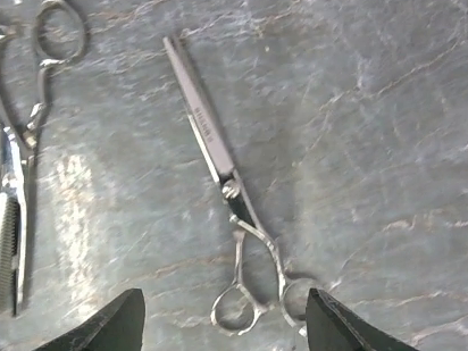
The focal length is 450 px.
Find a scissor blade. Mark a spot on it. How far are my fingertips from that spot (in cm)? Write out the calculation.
Where the fingertips would meet: pixel (224, 300), depth: about 14.9 cm
Scissor blade: pixel (201, 115), depth: about 20.3 cm
Ahead = object depth - fingertip depth = 20.3 - 14.9 = 5.4 cm
Right of the fingertips: about -1.1 cm
Down from the fingertips: about -7.7 cm
Total distance = sqrt(ahead^2 + right^2 + down^2) = sqrt(5.4^2 + (-1.1)^2 + (-7.7)^2) = 9.5 cm
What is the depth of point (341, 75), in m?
0.20
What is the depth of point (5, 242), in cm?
21.6
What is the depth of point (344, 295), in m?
0.23
